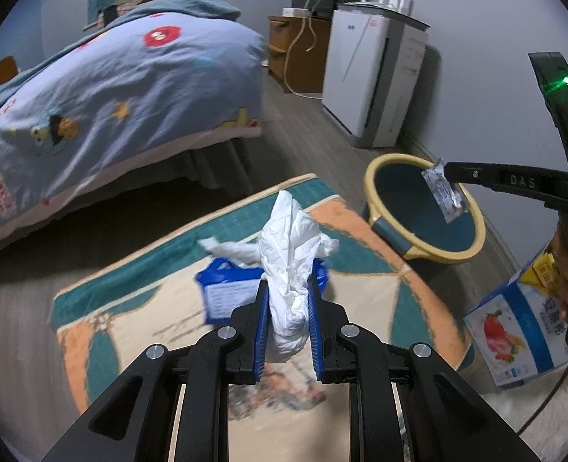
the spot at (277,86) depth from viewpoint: 1346 millimetres
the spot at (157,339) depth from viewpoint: 238 millimetres
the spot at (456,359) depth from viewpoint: 222 millimetres
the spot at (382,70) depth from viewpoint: 646 millimetres
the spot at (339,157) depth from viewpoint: 868 millimetres
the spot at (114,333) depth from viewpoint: 230 millimetres
